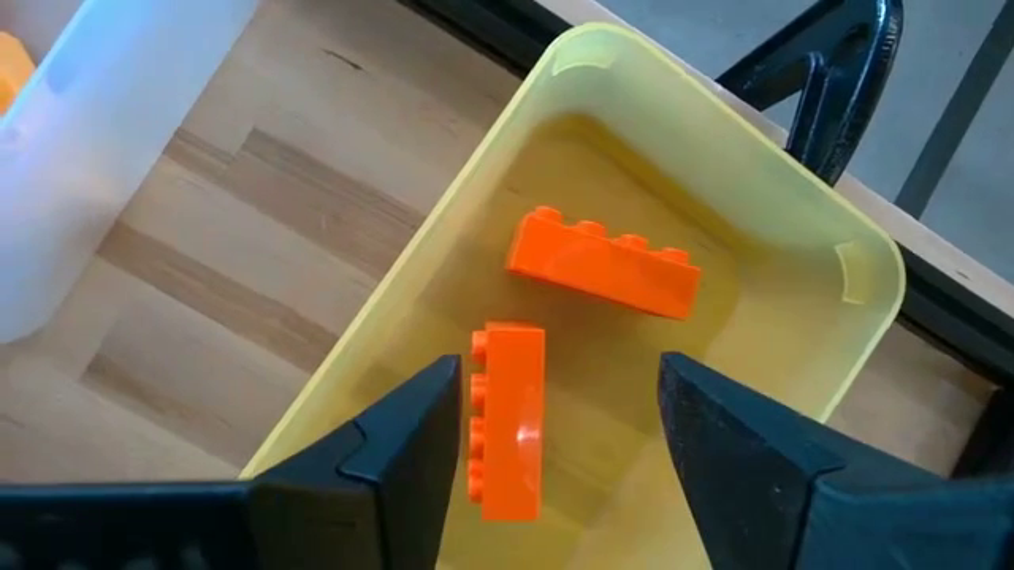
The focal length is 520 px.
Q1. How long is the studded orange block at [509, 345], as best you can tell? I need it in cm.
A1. 6.3

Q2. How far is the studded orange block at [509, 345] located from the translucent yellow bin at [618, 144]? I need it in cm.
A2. 9.1

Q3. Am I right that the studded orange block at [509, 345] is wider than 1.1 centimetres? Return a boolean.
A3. True

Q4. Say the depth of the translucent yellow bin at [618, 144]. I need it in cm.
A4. 20.0

